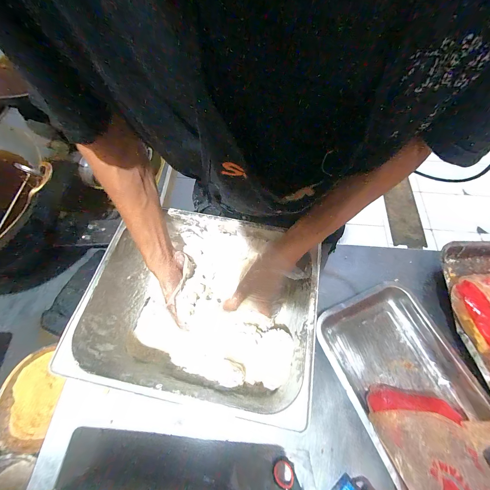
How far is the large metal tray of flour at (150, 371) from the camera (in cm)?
39.1
